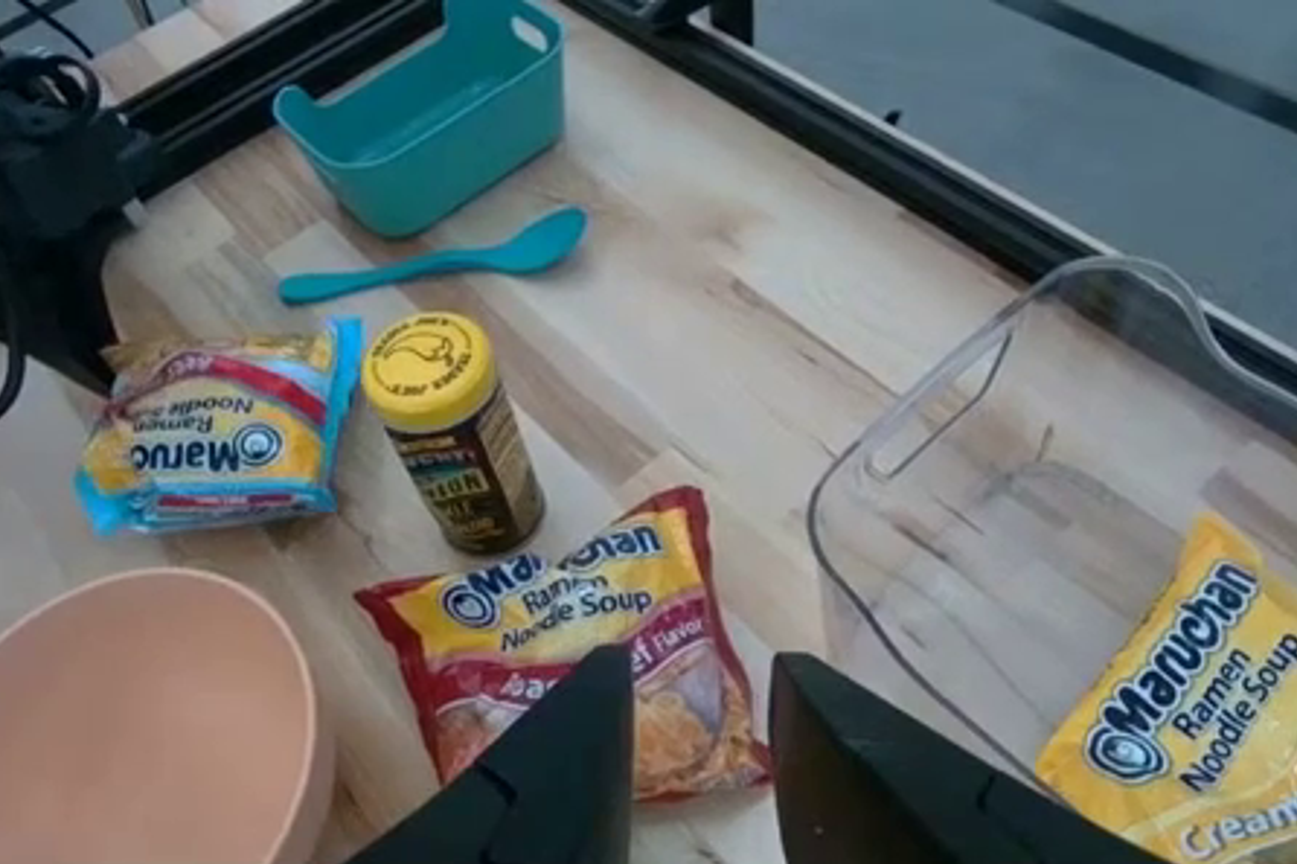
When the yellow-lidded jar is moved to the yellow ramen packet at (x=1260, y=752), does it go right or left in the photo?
Right
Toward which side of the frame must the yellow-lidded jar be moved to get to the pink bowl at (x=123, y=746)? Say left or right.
Left
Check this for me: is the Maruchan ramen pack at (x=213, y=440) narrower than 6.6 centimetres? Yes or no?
No
